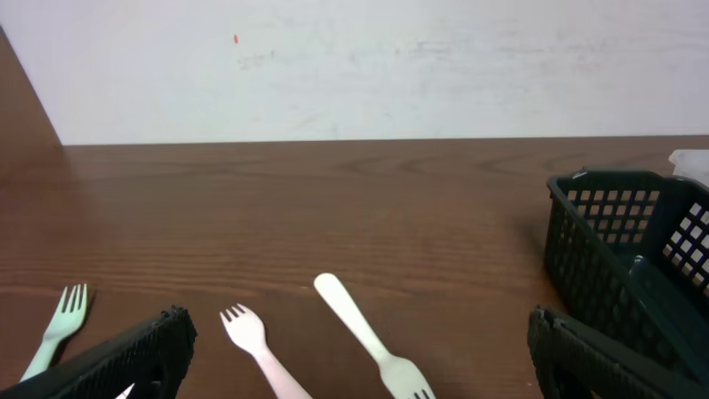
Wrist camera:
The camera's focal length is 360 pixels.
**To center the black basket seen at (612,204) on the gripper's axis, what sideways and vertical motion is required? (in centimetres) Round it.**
23 centimetres right, 8 centimetres down

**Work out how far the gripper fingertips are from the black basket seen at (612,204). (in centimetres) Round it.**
33 centimetres

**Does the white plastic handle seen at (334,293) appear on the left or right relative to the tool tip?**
left

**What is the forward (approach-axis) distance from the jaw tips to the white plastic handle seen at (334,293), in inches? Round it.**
7 inches

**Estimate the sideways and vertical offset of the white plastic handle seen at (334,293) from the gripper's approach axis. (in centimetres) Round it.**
2 centimetres left, 15 centimetres down

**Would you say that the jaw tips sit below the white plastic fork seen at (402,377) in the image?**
no

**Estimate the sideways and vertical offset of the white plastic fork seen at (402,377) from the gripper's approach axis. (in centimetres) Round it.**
3 centimetres right, 15 centimetres down

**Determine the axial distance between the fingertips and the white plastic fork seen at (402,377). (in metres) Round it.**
0.10 metres

